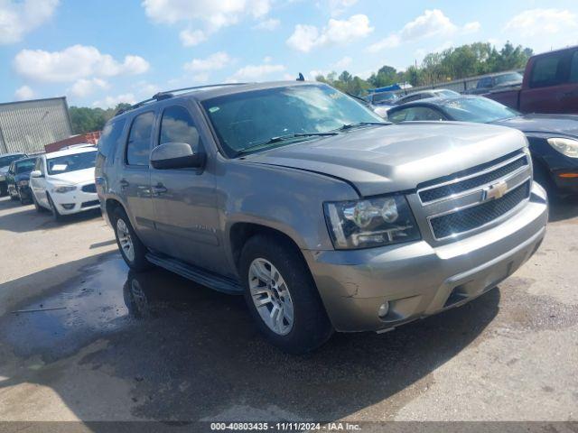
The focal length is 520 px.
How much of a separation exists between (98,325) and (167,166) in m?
1.92

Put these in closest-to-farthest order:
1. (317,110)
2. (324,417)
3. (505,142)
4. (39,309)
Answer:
(324,417) < (505,142) < (317,110) < (39,309)

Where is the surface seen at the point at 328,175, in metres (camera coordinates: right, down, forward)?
(0.24, -0.25, 3.12)

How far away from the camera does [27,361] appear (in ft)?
14.5

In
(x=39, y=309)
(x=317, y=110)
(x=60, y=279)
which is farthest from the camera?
(x=60, y=279)

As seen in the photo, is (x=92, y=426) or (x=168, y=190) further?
(x=168, y=190)

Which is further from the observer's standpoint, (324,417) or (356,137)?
(356,137)

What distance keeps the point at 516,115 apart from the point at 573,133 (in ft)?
4.66

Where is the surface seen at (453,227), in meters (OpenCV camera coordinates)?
(0.98, 0.07, 3.11)

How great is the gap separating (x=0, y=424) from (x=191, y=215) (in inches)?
78.0

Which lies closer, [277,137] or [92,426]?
[92,426]

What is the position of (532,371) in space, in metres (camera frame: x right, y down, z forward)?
(1.43, 0.91, 3.05)

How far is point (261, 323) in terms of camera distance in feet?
12.5

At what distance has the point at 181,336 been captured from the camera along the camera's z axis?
4.37m

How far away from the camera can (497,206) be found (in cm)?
338

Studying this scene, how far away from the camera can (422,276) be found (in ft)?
9.54

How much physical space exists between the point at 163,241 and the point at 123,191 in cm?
94

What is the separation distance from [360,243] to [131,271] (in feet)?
14.7

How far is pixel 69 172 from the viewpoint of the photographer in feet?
40.7

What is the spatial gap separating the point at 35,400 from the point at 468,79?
39919 mm

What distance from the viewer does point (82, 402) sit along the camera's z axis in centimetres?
352

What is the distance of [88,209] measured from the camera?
1189 centimetres

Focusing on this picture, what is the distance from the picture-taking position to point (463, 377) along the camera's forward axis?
3.10 meters
